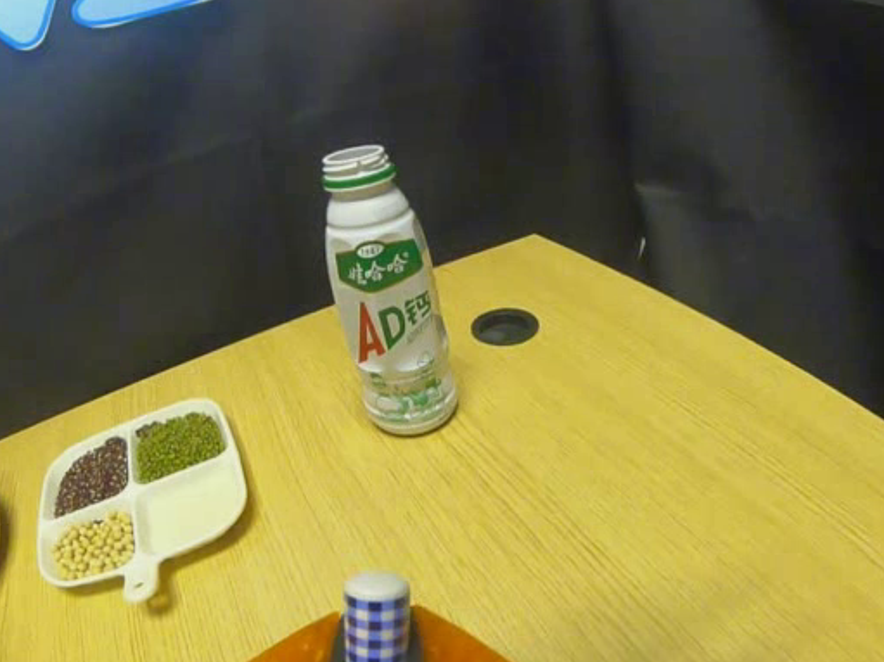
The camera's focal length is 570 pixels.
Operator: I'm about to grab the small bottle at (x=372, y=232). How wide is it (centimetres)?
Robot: About 5.2 centimetres across.
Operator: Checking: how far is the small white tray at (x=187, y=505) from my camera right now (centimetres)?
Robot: The small white tray at (x=187, y=505) sits about 32.3 centimetres away.
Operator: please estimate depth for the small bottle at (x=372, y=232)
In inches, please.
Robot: The small bottle at (x=372, y=232) sits about 10.6 inches away.
